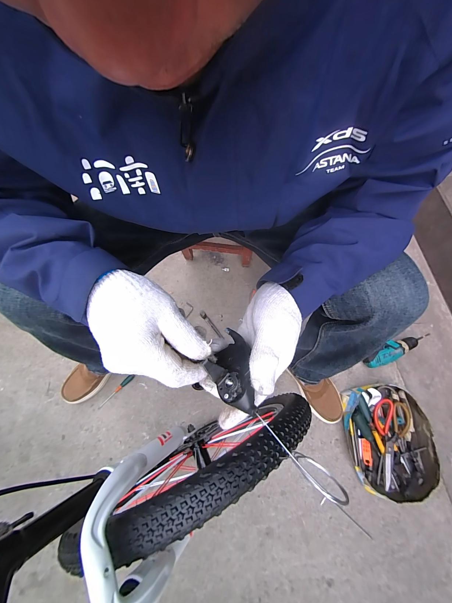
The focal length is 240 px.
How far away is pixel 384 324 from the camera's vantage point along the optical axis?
1.141 ft

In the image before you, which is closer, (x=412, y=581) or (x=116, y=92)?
(x=116, y=92)

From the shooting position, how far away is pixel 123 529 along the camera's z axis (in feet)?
0.92

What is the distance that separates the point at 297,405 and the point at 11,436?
2.973ft

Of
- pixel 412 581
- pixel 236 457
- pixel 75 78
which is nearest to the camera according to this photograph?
pixel 75 78

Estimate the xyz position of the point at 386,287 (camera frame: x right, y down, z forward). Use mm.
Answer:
(217, -19, 319)

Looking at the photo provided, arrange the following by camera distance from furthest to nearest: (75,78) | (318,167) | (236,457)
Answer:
1. (236,457)
2. (318,167)
3. (75,78)

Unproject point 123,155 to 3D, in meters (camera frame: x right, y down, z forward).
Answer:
(-0.095, -0.135, 0.219)

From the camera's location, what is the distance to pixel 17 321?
343 mm

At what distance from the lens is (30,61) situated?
0.553 feet

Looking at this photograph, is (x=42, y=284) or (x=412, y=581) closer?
(x=42, y=284)

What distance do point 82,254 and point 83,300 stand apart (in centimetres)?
4.9

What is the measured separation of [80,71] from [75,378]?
77.0cm

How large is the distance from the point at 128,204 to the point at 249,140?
142 millimetres

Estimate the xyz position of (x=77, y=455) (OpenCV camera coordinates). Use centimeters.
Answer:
(-45.9, 47.6, 73.1)

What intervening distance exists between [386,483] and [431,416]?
266mm

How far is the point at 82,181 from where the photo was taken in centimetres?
22.3

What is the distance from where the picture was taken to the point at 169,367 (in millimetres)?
219

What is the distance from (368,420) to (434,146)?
0.71 meters

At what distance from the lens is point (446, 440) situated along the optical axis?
2.394 ft

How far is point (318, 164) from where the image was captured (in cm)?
25.1

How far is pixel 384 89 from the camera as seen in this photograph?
0.613ft

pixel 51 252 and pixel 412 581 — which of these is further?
pixel 412 581
